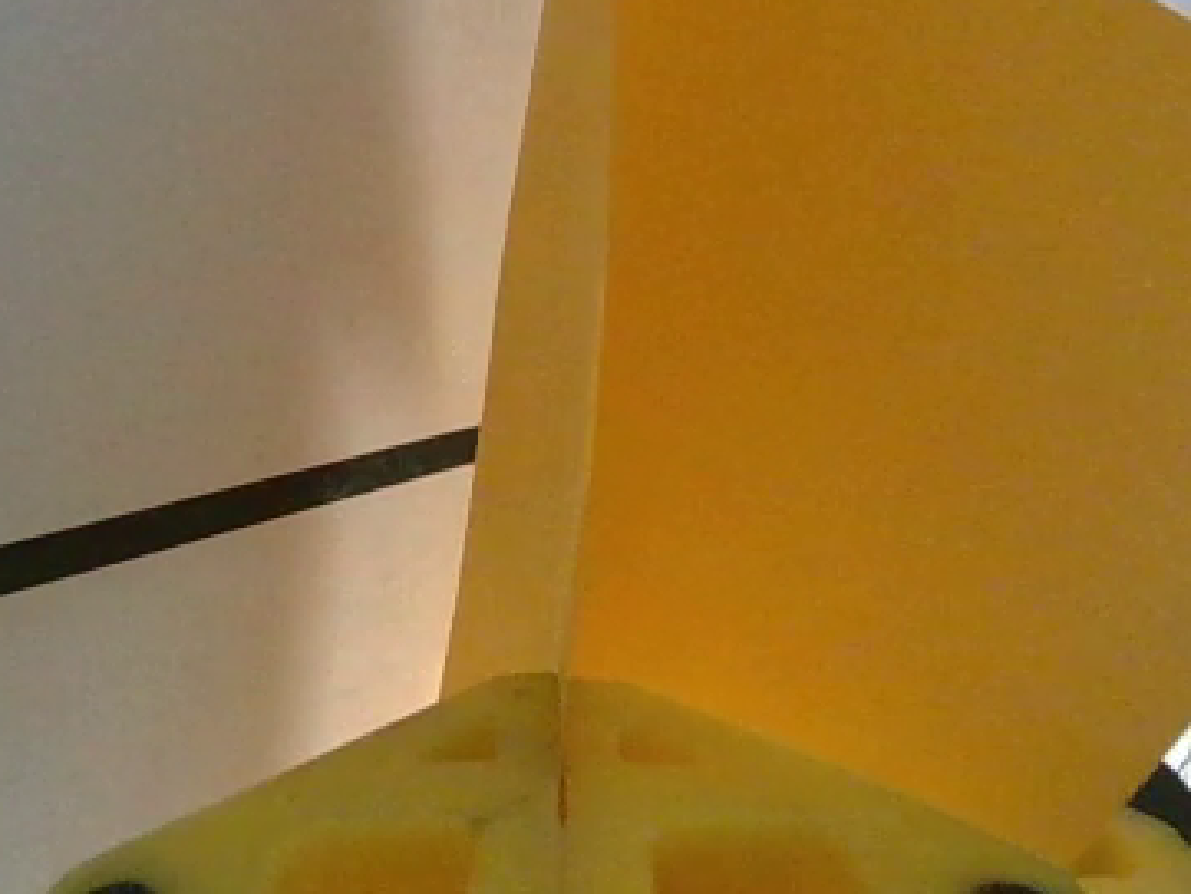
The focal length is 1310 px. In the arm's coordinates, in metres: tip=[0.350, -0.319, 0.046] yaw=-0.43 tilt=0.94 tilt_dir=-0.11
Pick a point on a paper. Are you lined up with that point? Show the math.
Paper: at (961, 328)
Spot straight below the gripper: (228, 607)
Offset right in the image ≈ 0.029 m
Offset up in the image ≈ 0.028 m
Image right, in the arm's axes = (cos(yaw), sin(yaw)) = (cos(-0.43), sin(-0.43)) = (0.909, -0.417)
Image up, in the arm's axes = (-sin(yaw), cos(yaw)) = (0.417, 0.909)
Move = offset right * image right + offset up * image up = 0.029 * (0.909, -0.417) + 0.028 * (0.417, 0.909) = (0.038, 0.013) m
Target = tip + move = (0.350, -0.319) + (0.038, 0.013) = (0.388, -0.306) m
Length of the move = sqrt(0.038^2 + 0.013^2) = 0.040 m
Lined up (within 0.02 m)? 0.040 >= 0.02, so no
